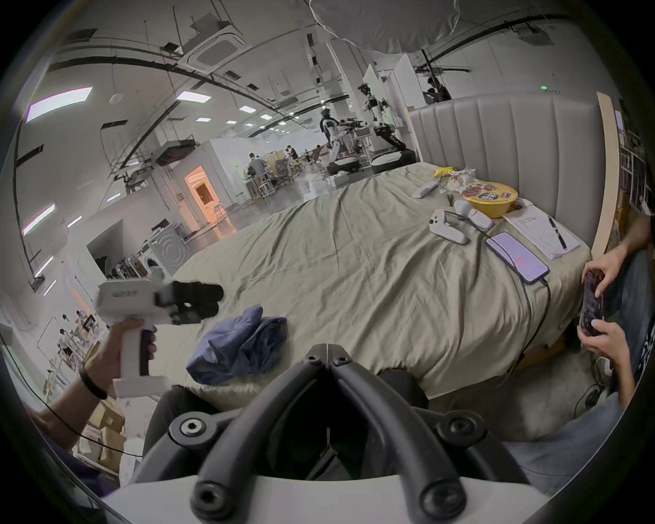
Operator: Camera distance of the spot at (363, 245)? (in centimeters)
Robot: ~55.0 centimeters
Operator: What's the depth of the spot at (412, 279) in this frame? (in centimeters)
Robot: ~37.7 centimeters
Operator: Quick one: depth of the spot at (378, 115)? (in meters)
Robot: ~2.159 meters
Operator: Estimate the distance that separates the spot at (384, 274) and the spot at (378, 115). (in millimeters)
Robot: ~2763 millimeters
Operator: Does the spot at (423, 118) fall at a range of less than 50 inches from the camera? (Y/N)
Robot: Y
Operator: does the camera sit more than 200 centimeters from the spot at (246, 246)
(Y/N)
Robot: N
